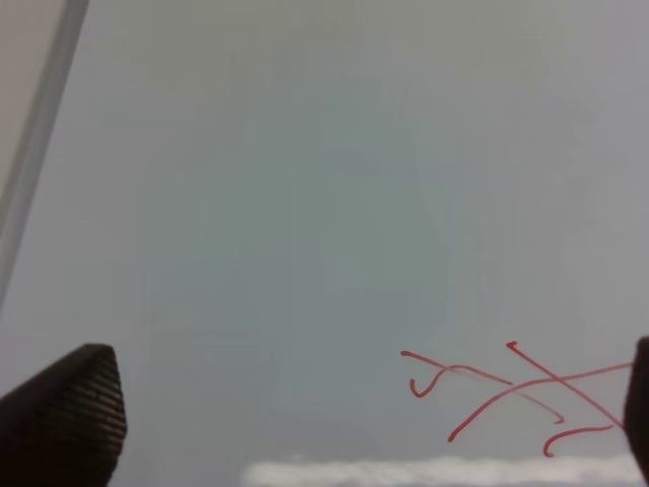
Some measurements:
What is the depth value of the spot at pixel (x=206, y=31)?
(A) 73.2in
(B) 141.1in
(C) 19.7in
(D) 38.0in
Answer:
C
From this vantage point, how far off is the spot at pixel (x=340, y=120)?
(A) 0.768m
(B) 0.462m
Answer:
B
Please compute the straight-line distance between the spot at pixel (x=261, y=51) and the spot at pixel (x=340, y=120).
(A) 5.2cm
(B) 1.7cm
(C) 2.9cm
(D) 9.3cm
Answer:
D
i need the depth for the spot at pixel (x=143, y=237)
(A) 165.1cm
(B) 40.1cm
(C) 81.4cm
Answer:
B
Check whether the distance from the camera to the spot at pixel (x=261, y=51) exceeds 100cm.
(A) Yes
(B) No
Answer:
B
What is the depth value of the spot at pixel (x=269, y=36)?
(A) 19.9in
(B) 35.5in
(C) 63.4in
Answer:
A
